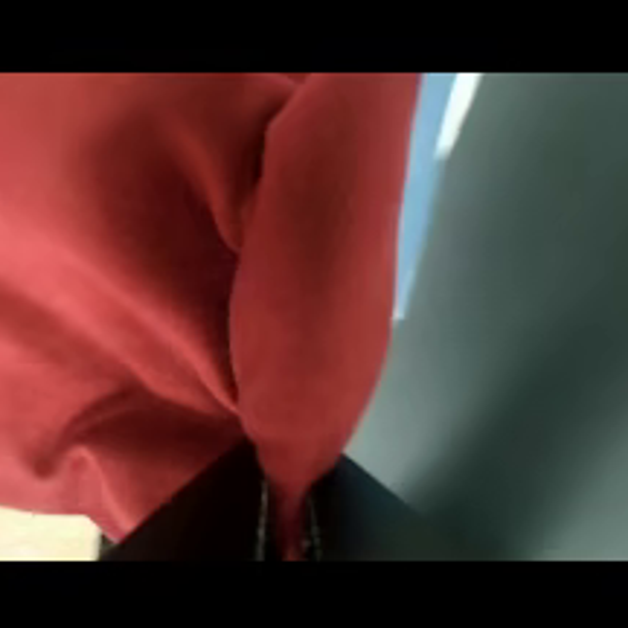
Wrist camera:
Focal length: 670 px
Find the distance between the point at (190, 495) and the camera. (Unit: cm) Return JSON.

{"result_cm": 11.8}

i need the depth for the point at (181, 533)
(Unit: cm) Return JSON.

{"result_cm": 10.2}

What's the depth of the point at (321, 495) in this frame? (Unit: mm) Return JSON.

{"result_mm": 130}

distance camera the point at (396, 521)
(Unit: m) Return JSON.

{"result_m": 0.110}

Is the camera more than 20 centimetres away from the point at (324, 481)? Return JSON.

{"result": false}

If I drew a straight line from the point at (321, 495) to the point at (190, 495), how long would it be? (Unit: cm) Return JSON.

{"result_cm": 2.7}

